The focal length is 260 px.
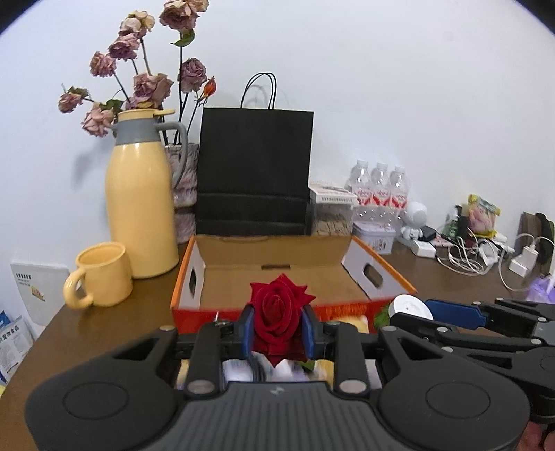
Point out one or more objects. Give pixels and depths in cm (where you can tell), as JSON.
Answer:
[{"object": "yellow mug", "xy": [102, 279], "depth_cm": 33.9}, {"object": "open cardboard box", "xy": [271, 277]}, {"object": "black paper bag", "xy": [255, 173], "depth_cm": 56.0}, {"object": "tin", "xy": [375, 236], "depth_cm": 61.4}, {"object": "yellow jug", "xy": [140, 201], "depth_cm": 39.9}, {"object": "vase", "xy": [186, 188], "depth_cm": 55.5}]

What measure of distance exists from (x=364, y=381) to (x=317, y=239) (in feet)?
1.537

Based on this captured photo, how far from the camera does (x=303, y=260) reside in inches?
21.15

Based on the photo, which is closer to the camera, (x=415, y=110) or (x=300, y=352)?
(x=300, y=352)

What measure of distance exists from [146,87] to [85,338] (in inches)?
17.59

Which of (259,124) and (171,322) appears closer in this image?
(171,322)

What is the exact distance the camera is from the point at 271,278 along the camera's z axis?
0.490 metres

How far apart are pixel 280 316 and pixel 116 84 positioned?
0.769m

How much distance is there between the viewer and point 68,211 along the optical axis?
2.114 feet

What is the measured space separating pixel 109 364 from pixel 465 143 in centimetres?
100.3

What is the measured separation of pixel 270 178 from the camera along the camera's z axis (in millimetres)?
566

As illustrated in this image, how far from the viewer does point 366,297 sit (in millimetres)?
444

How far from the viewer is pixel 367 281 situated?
452mm

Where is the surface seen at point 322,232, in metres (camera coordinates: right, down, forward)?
(0.108, -0.044, 0.619)

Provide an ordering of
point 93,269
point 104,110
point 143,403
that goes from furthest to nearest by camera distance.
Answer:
1. point 104,110
2. point 93,269
3. point 143,403

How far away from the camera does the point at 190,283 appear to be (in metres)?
0.364

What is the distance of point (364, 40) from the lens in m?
0.521

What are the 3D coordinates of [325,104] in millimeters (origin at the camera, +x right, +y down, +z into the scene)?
(126, -390, 602)
